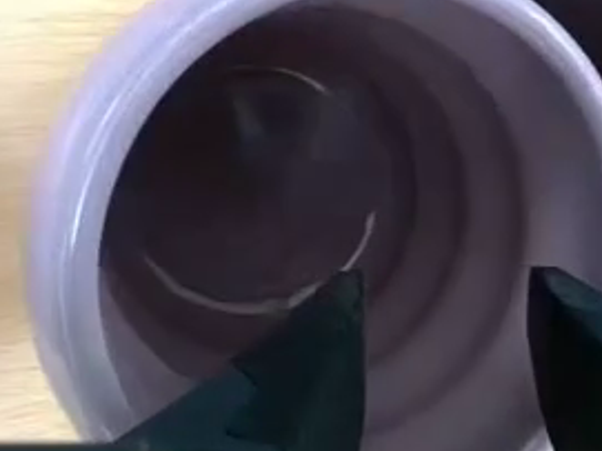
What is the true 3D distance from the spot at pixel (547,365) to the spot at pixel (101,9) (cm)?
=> The distance is about 14.6 cm.
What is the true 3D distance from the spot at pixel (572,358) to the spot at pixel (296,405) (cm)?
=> The distance is about 3.7 cm.
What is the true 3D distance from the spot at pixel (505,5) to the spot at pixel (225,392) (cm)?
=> The distance is about 6.3 cm.
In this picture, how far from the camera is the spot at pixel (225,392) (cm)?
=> About 7.0 cm.
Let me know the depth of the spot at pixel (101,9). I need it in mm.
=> The camera is 188 mm from the spot at pixel (101,9).
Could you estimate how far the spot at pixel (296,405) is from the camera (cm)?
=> 6.7 cm from the camera.
